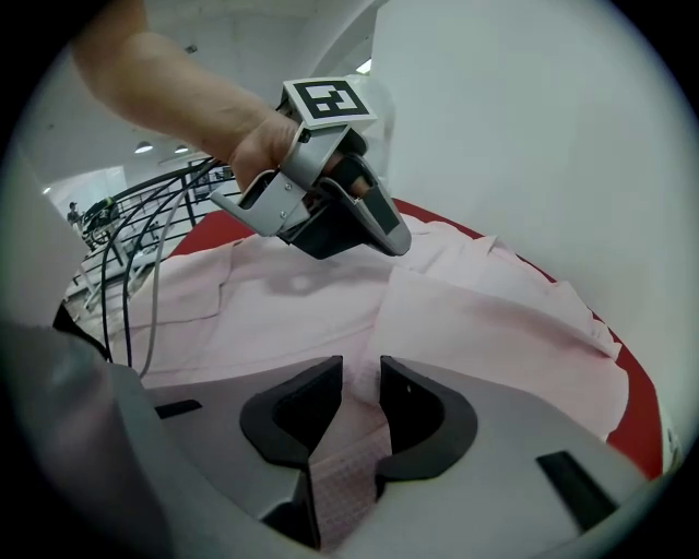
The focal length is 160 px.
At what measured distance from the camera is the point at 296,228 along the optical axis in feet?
0.48

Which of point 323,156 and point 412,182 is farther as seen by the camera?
point 412,182

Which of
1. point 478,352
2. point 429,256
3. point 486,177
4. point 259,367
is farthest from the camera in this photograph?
point 486,177

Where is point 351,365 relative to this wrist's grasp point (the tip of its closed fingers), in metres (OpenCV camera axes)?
(0.003, 0.009, 0.001)

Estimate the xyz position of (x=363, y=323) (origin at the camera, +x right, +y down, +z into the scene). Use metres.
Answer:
(0.005, 0.039, 0.136)

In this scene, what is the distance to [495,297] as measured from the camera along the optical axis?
167 millimetres

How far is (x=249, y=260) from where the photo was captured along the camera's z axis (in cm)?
19.0

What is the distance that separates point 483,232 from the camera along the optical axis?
0.45 meters

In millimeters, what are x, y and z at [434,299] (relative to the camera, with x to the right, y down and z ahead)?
(80, 23, 161)

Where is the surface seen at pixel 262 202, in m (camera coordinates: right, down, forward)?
(-0.068, -0.054, 0.103)

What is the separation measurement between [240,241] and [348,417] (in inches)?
9.91

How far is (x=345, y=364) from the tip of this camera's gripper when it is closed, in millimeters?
8

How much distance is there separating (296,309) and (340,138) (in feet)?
0.47

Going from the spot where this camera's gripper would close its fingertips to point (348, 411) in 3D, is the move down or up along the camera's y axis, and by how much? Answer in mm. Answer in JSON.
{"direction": "down", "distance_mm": 37}

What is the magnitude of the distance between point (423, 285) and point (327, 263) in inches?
4.63

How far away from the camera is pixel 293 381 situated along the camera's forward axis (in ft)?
0.23

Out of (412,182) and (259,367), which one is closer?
(259,367)

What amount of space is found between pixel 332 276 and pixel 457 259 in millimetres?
204

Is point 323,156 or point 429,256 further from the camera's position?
point 429,256

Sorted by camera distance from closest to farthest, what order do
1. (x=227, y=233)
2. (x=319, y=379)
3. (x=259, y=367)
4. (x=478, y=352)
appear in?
1. (x=319, y=379)
2. (x=259, y=367)
3. (x=478, y=352)
4. (x=227, y=233)

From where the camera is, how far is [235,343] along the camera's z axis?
4.24 inches

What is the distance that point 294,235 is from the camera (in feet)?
0.50

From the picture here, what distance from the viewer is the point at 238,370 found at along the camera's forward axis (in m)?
0.09

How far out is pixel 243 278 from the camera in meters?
0.17

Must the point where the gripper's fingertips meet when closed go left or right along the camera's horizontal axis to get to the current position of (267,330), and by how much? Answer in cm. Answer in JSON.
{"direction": "left", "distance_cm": 6.7}

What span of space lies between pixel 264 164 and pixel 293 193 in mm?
36

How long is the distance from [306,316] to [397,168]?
814 millimetres
